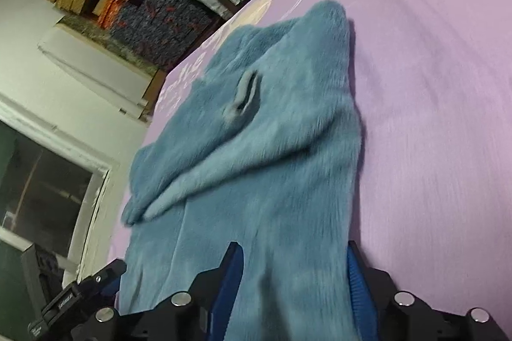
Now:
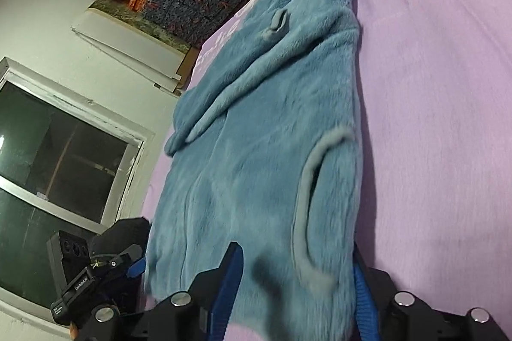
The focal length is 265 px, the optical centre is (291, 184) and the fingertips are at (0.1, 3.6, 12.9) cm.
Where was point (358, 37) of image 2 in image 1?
[360, 148]
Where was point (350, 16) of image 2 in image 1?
[351, 116]
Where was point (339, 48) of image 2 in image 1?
[338, 177]
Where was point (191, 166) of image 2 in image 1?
[151, 254]
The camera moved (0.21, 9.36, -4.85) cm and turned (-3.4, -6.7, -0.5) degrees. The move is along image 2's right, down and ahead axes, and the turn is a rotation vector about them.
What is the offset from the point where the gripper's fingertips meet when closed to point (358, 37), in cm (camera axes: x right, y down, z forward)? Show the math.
Same point in image 1: (360, 148)
Lens distortion: too large to triangulate
Depth ~ 18.6 cm
Right of the camera ~ 5.4 cm
Down from the camera ~ -12.0 cm
Offset = (right, down, depth) - fingertips = (5.4, -12.0, 18.6) - (0.1, 3.6, 12.9) = (5.3, -15.6, 5.7) cm
Would the fingertips close on that exact spot? no
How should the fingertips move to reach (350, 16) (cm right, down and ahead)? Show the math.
Same point in image 1: (351, 116)
Lens distortion: too large to triangulate
Depth ~ 18.5 cm
Right of the camera ~ 4.9 cm
Down from the camera ~ -14.1 cm
Offset = (right, down, depth) - fingertips = (4.9, -14.1, 18.5) - (0.1, 3.6, 12.9) = (4.8, -17.7, 5.6) cm
Would the fingertips close on that exact spot? no
